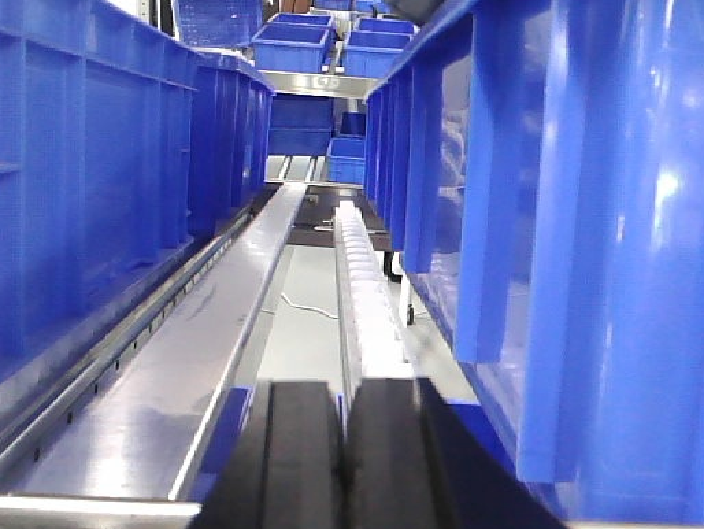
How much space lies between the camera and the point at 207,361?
29.8cm

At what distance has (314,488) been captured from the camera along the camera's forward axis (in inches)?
3.29

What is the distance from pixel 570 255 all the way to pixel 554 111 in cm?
4.0

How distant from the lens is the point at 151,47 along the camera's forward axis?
40.8 cm

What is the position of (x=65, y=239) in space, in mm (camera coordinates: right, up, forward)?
(-131, 12, 309)

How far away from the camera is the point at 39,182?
0.919 ft

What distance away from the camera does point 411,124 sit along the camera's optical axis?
0.473m

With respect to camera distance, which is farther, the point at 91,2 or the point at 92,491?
the point at 91,2

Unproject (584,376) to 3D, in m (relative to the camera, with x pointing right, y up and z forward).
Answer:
(0.064, -0.031, 0.190)

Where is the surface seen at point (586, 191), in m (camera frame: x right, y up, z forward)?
(0.063, 0.020, 0.184)

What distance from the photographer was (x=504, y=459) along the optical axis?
274 millimetres

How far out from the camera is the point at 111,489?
0.209 metres

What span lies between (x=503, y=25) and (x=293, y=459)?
0.196m

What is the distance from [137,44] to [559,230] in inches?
11.50

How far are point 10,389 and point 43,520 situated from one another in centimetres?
8.5

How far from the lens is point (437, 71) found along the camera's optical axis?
39.3 centimetres

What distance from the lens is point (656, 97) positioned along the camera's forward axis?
0.528 feet

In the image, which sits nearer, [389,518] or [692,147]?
[389,518]

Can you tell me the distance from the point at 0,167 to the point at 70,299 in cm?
9.0

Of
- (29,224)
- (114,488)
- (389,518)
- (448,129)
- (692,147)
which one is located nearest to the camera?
(389,518)

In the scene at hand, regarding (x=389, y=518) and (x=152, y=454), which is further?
(x=152, y=454)

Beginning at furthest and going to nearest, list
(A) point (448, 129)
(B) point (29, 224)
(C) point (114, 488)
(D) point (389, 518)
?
(A) point (448, 129) > (B) point (29, 224) > (C) point (114, 488) > (D) point (389, 518)

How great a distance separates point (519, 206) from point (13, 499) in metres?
0.190
